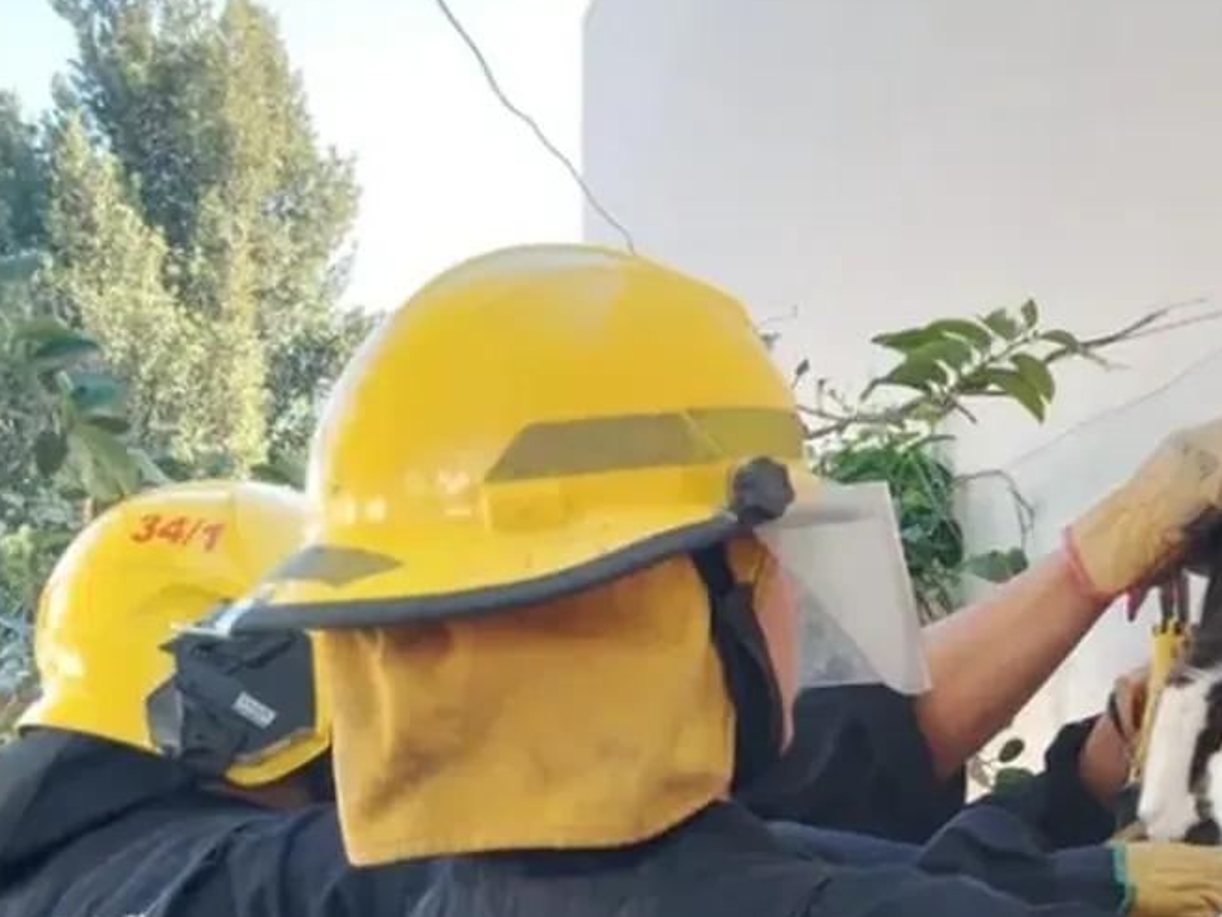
So how far away from us is the tan leather glove at pixel [1193, 491] in this picture?
A. 5.2 feet
B. 2.7 feet
A
So how far away from us is the spot at pixel [393, 466] in this picture?
A. 19.2 feet
B. 9.5 feet
C. 2.3 feet
D. 4.7 feet
D
So how far away from us is the yellow helmet at pixel [535, 440] in this picture?
A. 7.3 feet
B. 2.9 feet
C. 4.6 feet
C
So how far away from us is the helmet face shield at pixel [848, 589] in this picture?
A. 5.1 feet
B. 8.5 feet
A
So how far away from us is the spot at pixel [474, 356] in this picture?
A. 4.7 feet
B. 2.8 feet
C. 7.8 feet
D. 12.9 feet
A
